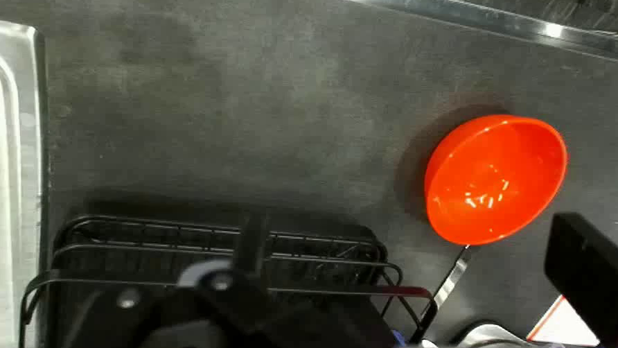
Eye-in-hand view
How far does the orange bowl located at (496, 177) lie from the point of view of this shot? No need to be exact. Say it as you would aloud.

Fifty centimetres

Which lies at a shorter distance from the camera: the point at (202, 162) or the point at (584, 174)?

The point at (202, 162)

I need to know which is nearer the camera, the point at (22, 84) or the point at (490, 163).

The point at (22, 84)

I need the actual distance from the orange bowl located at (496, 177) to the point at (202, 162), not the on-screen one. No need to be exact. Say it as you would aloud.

Twenty-nine centimetres

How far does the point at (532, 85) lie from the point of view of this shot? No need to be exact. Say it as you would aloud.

Forty-seven centimetres

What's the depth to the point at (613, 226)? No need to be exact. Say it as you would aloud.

Sixty-one centimetres

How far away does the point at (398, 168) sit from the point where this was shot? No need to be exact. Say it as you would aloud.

Forty-eight centimetres

